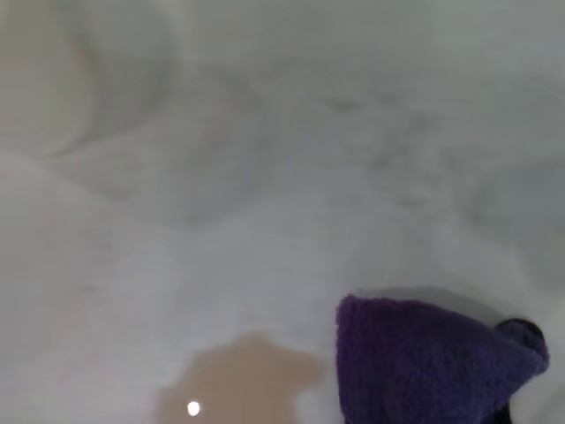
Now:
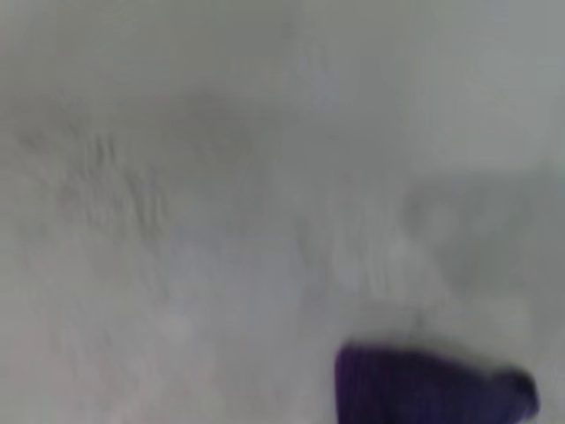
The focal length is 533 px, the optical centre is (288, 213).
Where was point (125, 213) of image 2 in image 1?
[443, 192]
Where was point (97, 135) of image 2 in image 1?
[419, 103]
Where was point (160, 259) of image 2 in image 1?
[477, 248]
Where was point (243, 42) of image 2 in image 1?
out of view
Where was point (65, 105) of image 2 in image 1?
[387, 66]
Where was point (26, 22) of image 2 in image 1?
out of view
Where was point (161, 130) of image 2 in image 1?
[489, 105]
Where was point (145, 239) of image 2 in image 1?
[462, 224]
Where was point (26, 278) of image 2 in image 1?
[335, 245]
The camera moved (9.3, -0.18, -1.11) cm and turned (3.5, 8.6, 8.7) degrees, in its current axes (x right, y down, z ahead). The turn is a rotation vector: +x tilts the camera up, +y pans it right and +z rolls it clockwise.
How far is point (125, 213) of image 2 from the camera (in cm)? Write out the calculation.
Match in image 1: (443, 192)
Lens distortion: small
With the camera's turn undone = (443, 192) rotated by (-3.5, -8.6, -8.7) degrees = (357, 208)
Disparity in x = 357 - 125 = 232 px
Pixels from centre = 357 - 288 = 69 px
Depth = (focal length × move right - pixels from centre × move ahead) / disparity = (533 × 9.3 - 69 × (-1.11)) / 232 = (4956.9 - (-76.59)) / 232 = 5033.49 / 232 = 21.7 cm
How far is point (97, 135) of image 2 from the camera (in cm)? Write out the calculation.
Match in image 1: (419, 103)
Lens distortion: small
With the camera's turn undone = (419, 103) rotated by (-3.5, -8.6, -8.7) degrees = (321, 127)
Disparity in x = 321 - 97 = 224 px
Pixels from centre = 321 - 288 = 33 px
Depth = (focal length × move right - pixels from centre × move ahead) / disparity = (533 × 9.3 - 33 × (-1.11)) / 224 = (4956.9 - (-36.63)) / 224 = 4993.53 / 224 = 22.3 cm
